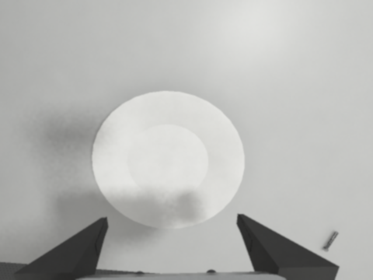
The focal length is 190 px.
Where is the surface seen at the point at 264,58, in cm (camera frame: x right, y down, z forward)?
(7.7, -8.2, 20.6)

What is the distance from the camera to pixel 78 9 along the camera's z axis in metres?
0.178

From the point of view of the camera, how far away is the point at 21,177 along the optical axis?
0.232 m

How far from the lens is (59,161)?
0.748 feet

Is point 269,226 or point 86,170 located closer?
point 86,170

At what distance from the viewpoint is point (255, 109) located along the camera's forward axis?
0.222m

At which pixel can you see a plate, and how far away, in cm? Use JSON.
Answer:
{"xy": [168, 160], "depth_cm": 23.2}

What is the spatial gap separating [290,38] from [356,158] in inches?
6.35

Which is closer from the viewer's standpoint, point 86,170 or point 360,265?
point 86,170

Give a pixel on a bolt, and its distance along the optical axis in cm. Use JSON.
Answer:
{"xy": [330, 242], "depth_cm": 28.6}

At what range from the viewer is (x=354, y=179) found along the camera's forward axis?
0.259 meters

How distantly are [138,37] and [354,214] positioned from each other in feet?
1.121

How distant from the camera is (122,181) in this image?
0.232 meters

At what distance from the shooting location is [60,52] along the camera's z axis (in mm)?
188

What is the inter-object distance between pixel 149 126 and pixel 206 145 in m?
0.070

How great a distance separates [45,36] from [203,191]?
24.3cm

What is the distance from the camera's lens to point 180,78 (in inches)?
8.11

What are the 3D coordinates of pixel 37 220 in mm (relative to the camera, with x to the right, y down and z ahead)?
(-214, 116, 255)
